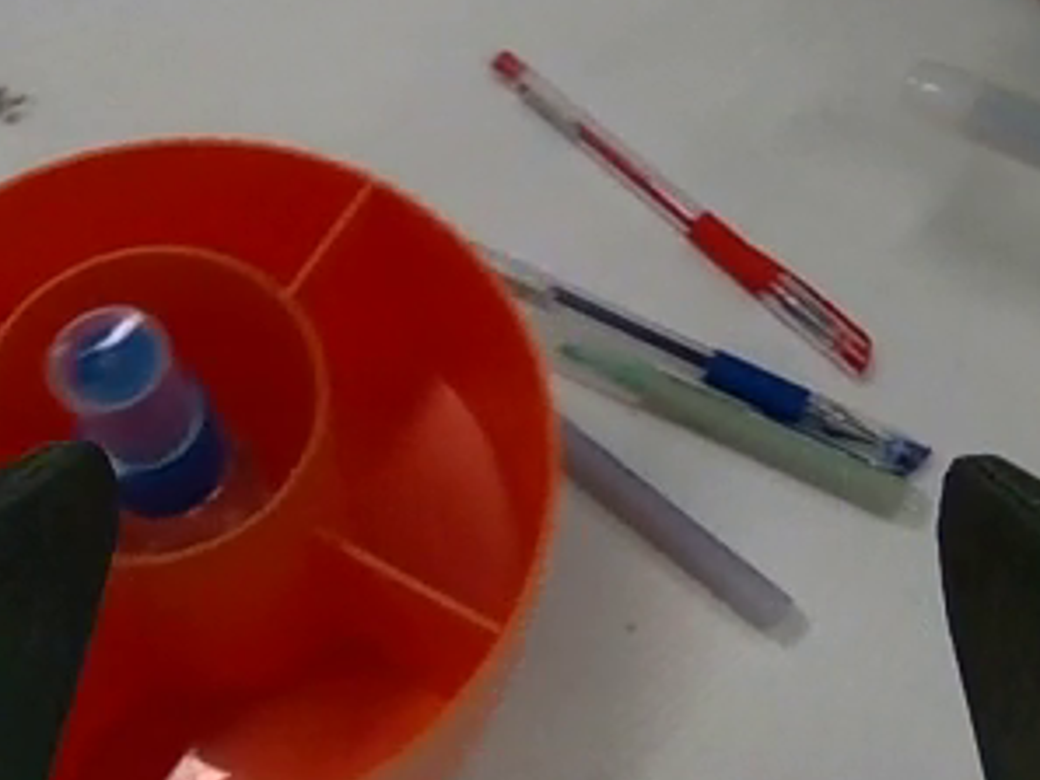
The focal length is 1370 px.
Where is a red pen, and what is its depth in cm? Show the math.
Pixel: (758, 267)
Endpoints: (495, 63), (870, 362)
Size in pixels = √((870 − 495)² + (362 − 63)²) = 480 px
True size ≈ 14.7 cm
Distance from the camera = focal length × true size / size in pixels = 1370 × 14.7 / 480 = 42.0 cm
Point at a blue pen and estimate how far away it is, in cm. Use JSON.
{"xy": [726, 372], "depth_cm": 37.7}
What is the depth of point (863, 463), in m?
0.366
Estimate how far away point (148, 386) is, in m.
0.201
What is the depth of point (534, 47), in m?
0.435
